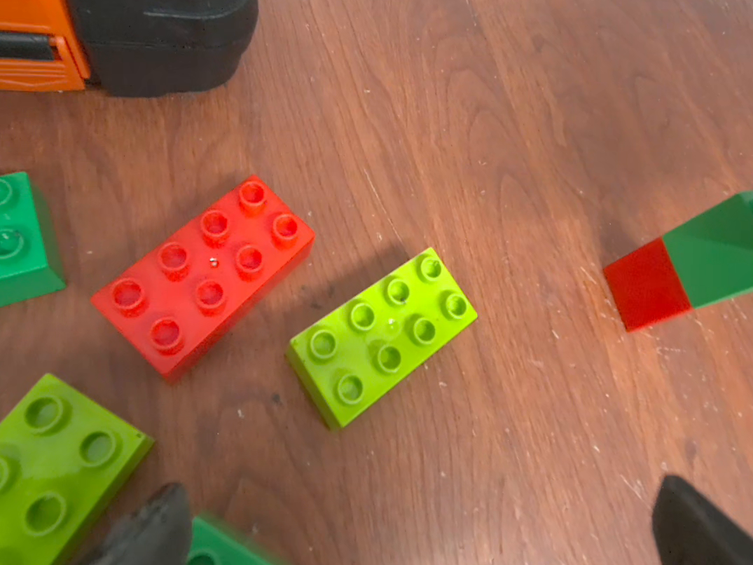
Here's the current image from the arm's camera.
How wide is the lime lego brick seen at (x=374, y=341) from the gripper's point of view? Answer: 0.030m
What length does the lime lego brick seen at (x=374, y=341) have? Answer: 0.065m
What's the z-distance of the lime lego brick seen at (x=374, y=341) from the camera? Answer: 0.164m
